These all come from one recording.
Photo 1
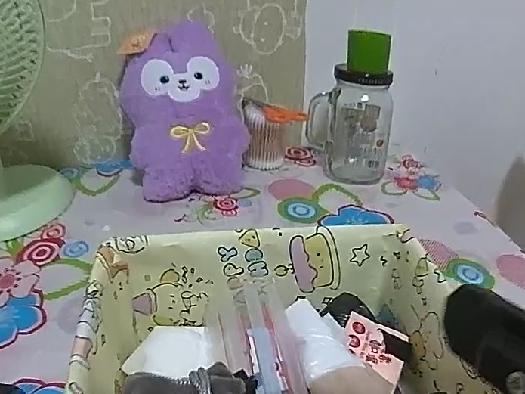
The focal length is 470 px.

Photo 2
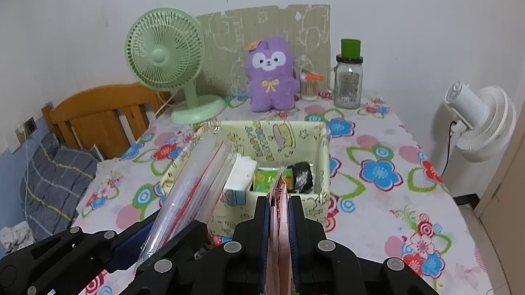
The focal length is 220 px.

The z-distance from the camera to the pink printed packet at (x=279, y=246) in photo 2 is 10.1 cm.
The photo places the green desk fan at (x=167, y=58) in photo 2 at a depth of 43.1 cm.
